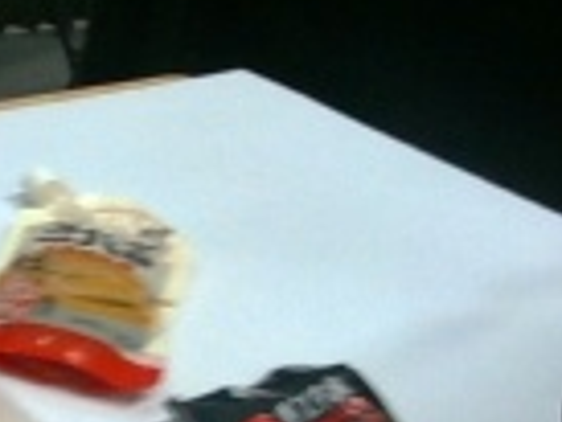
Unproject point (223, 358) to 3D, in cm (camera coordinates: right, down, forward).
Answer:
(-2.7, 6.7, 41.0)

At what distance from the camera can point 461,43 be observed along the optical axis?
1322 mm

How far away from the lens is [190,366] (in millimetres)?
396

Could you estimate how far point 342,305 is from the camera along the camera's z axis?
0.48 metres

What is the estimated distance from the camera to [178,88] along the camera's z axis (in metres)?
0.72

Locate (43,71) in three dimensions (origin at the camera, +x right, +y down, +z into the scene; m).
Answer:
(-0.689, -0.409, 2.527)

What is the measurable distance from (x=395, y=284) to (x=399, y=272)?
16 millimetres

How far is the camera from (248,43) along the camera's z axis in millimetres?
1586

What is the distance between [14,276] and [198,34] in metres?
1.31

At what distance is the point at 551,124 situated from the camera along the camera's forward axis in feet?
4.11

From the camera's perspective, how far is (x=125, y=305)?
397 mm

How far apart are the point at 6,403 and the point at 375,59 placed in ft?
3.97

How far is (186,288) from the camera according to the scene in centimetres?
45.4

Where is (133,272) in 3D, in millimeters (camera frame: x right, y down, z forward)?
(-71, 29, 424)

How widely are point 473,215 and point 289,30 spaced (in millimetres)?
934

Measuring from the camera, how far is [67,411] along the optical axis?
34.6 centimetres
